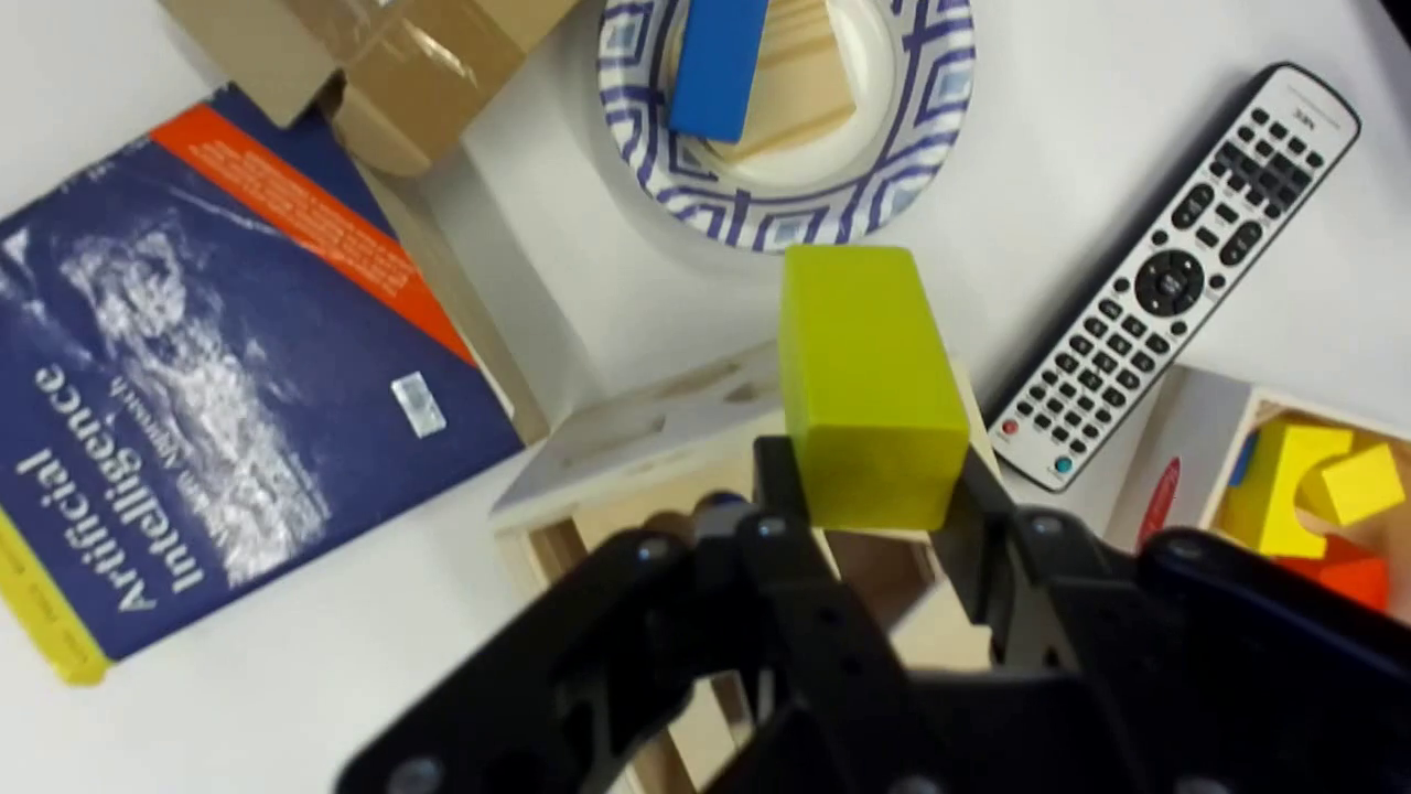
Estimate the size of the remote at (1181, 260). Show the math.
Actual size: about 20.1 cm
Edge pixels: (1016, 468), (1323, 83)
Size in the image = sqrt((1323 - 1016)^2 + (468 - 83)^2) = 492 px
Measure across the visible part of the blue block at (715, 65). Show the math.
Actual size: about 2.9 cm
Edge pixels: (681, 59), (754, 72)
Size in the image = sqrt((754 - 681)^2 + (72 - 59)^2) = 74 px
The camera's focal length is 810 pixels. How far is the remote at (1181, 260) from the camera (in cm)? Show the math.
Distance from the camera = focal length * actual size / size in the image = 810 * 20.1 / 492 = 33.1 cm
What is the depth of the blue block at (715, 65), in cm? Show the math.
Distance from the camera = focal length * actual size / size in the image = 810 * 2.9 / 74 = 31.7 cm
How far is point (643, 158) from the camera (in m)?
0.332
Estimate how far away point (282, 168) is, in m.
0.314
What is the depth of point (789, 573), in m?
0.110
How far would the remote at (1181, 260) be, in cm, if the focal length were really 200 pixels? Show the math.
Distance from the camera = focal length * actual size / size in the image = 200 * 20.1 / 492 = 8.2 cm
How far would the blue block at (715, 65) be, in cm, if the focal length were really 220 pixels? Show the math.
Distance from the camera = focal length * actual size / size in the image = 220 * 2.9 / 74 = 8.6 cm
